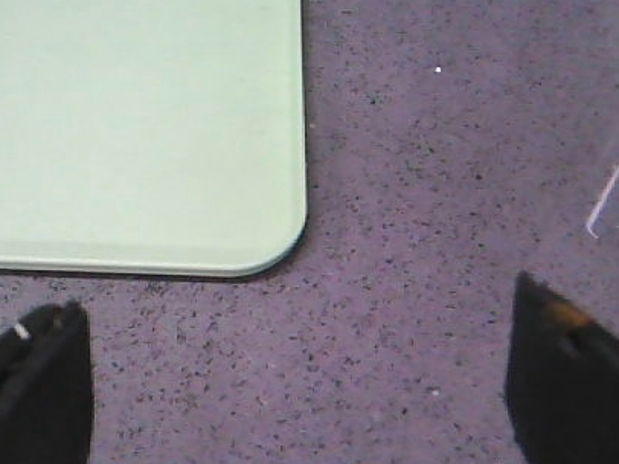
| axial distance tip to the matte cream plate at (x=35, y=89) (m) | 0.272 |
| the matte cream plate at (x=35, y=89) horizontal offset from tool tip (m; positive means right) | -0.130 |
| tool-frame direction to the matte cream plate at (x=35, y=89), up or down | down |
